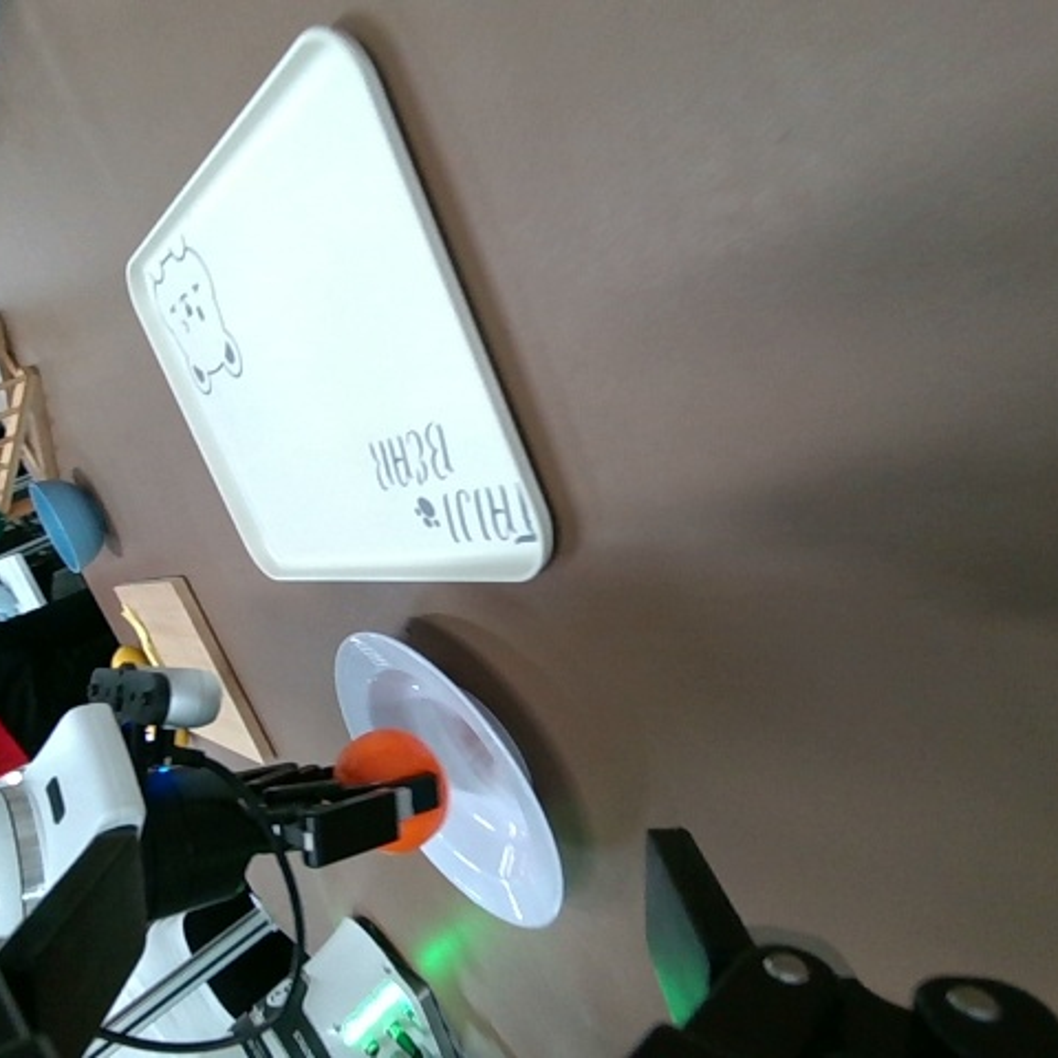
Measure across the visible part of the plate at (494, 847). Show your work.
Actual size ≈ 21.0 cm
Opposite edges: (367, 633), (546, 925)
Size in pixels = √((546 − 367)² + (925 − 633)²) = 342 px
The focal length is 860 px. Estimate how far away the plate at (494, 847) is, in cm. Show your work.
Depth = focal length × actual size ÷ size in pixels = 860 × 21.0 ÷ 342 = 52.8 cm
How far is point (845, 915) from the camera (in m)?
0.36
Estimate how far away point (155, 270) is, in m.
0.62
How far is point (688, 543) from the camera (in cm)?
33.7
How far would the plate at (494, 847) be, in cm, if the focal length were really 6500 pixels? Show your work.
Depth = focal length × actual size ÷ size in pixels = 6500 × 21.0 ÷ 342 = 399.1 cm
